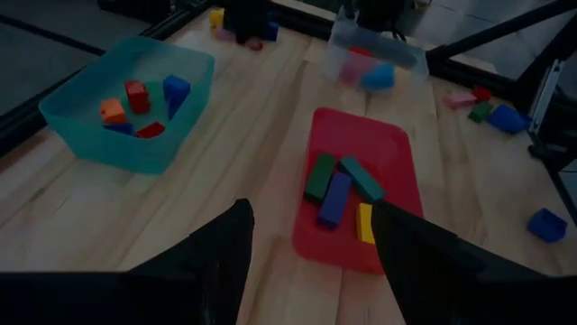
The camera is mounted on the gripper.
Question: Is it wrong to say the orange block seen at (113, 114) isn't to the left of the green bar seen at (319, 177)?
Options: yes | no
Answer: yes

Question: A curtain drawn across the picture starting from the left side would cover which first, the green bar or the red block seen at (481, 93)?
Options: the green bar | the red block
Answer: the green bar

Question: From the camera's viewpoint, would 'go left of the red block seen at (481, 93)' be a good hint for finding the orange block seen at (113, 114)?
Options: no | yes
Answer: yes

